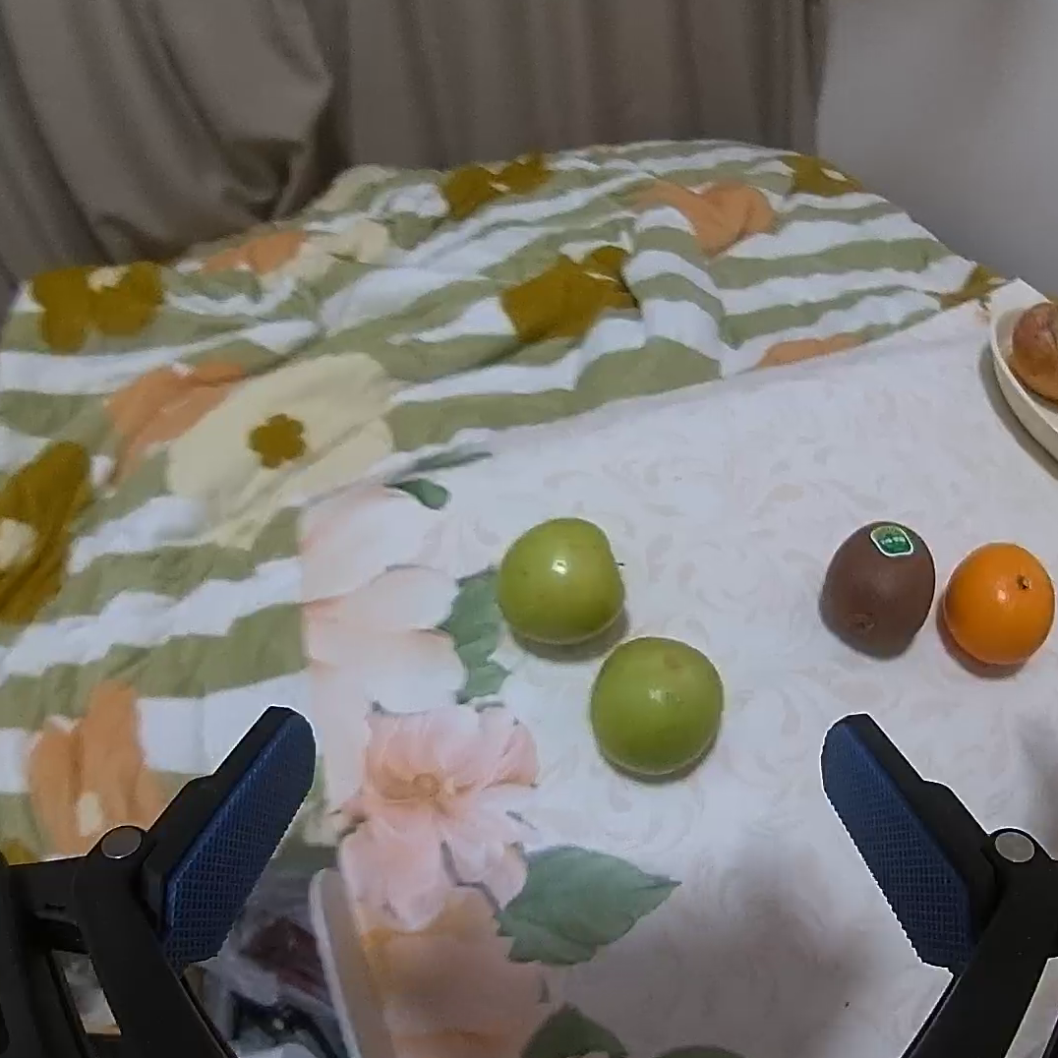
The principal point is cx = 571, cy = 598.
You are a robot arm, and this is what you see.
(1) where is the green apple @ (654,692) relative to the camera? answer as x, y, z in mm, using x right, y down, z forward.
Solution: (29, 53, 209)
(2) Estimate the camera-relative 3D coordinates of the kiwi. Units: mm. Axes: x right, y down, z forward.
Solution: (130, 20, 233)
